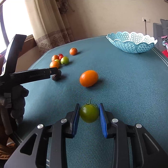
[INFO] depth to the oval orange fruit located at x=88, y=78 (mm): 171
[INFO] lens-to-small green tomato located at x=89, y=113 distance (mm): 103
[INFO] 3D dist the oval orange fruit located at x=88, y=78 to the small green tomato located at x=89, y=113 (mm): 87
